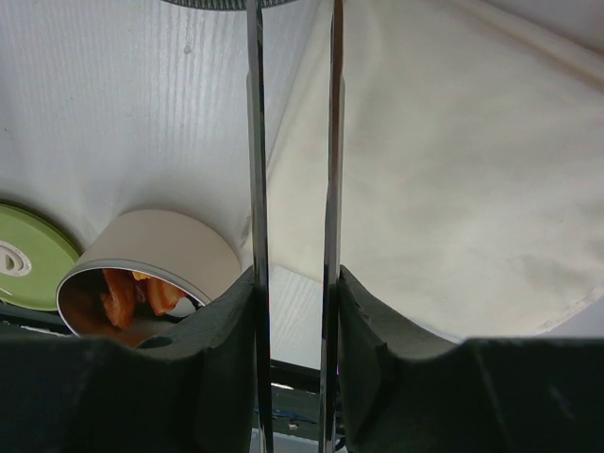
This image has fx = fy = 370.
- How far apart are the fingertips and the cream cloth near (x=473, y=221)?
1. 22.0 centimeters 2. 13.7 centimeters
- 2
- I need to know whether the lime-green lid near (x=39, y=255) is less than 10 centimeters from the hand's fingertips.
1. No 2. Yes
- 1
